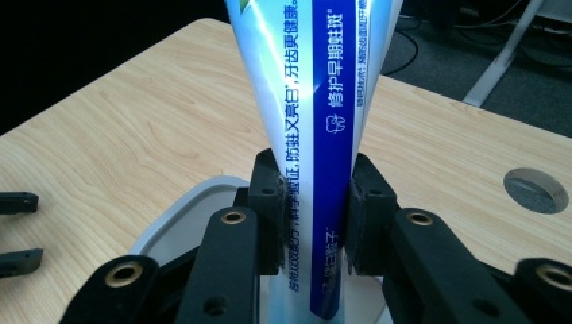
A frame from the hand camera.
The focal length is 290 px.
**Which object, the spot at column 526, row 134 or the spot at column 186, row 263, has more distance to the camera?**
The spot at column 526, row 134

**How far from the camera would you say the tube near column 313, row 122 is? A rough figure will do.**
0.08 m

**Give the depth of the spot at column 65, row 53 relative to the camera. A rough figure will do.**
0.66 m

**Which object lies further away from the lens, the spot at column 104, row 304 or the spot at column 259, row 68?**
The spot at column 259, row 68

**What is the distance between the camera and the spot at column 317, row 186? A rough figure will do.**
0.08 m

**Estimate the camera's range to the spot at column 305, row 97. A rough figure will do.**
0.08 m

